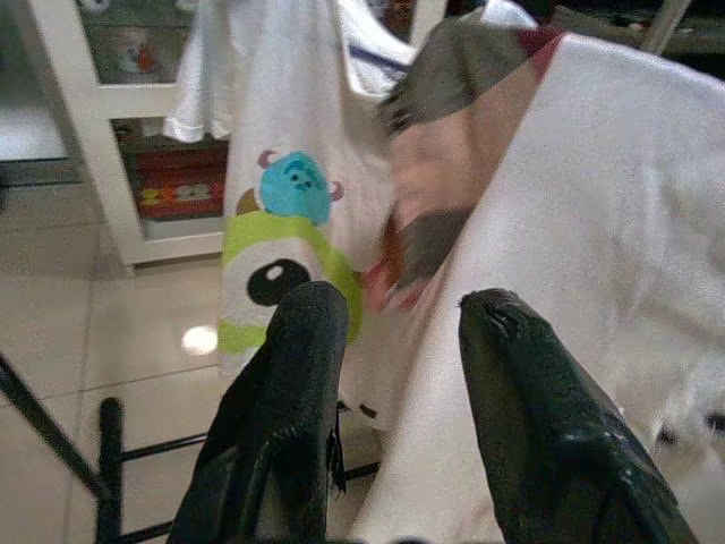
(1) Is the spot at (153, 370) out past 690 millimetres from the camera? Return a boolean.
Solution: true
(2) distance from camera to the spot at (554, 419)? A rough figure will do. Don't use digits.
Solution: sixty-one millimetres
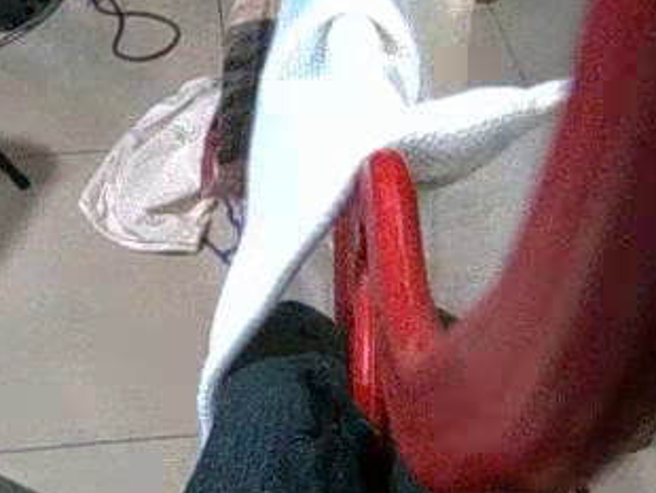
(3) Is the spot at (333, 394) out past 200 millimetres from the camera? Return a boolean.
Solution: false
(4) distance from camera to the spot at (134, 142)? A rough figure will do. Don't use digits.
Solution: one thousand three hundred thirty-seven millimetres
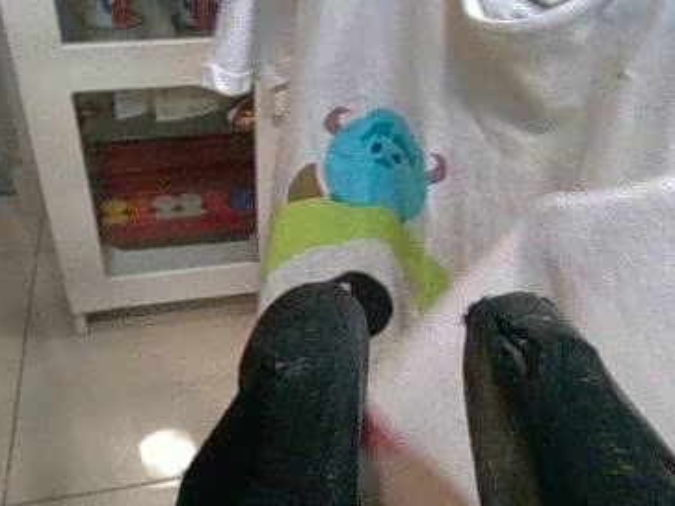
(5) Is the spot at (400, 106) out past 300 millimetres from the camera? Return a boolean.
Solution: true
(6) distance from camera to the spot at (324, 268)? A rough figure will do. Don't use digits.
Solution: five hundred ninety-one millimetres
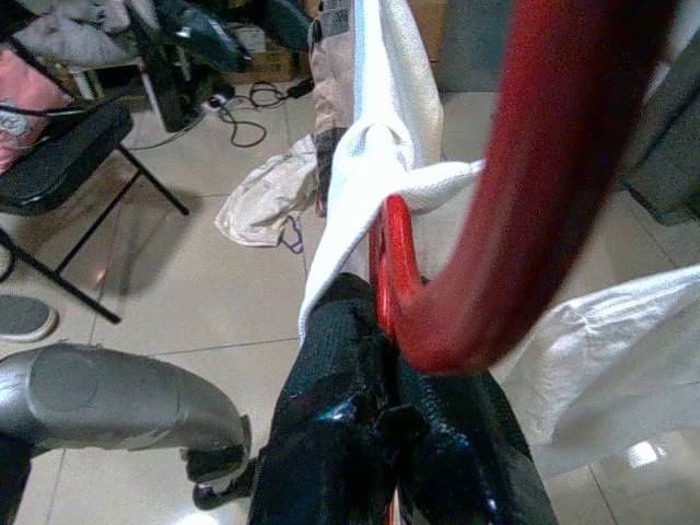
(7) Is the spot at (431, 190) out past 50 millimetres from the camera? Return a boolean.
Solution: true
(8) distance from camera to the spot at (358, 93)? A rough figure will do. Don't use digits.
Solution: one hundred fifty-two millimetres
